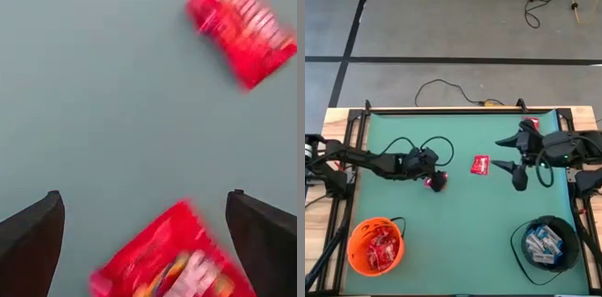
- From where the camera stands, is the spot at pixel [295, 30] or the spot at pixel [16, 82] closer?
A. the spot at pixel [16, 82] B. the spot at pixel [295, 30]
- A
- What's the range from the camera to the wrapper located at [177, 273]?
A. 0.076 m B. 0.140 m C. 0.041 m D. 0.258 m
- B
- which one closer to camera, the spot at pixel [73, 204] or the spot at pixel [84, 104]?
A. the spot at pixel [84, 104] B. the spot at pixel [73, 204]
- B
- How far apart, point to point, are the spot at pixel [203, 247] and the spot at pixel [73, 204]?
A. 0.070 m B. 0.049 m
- A
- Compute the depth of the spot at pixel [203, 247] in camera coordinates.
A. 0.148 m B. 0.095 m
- A
